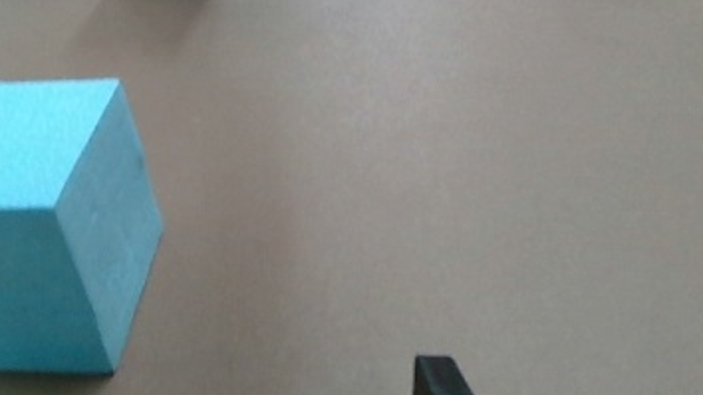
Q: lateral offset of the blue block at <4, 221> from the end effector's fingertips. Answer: Estimate: 1.9 inches to the left.
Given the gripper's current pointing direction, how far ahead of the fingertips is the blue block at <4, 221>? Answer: Around 1.1 inches to go.
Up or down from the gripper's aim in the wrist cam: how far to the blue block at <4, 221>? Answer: Go 1.0 inches up.
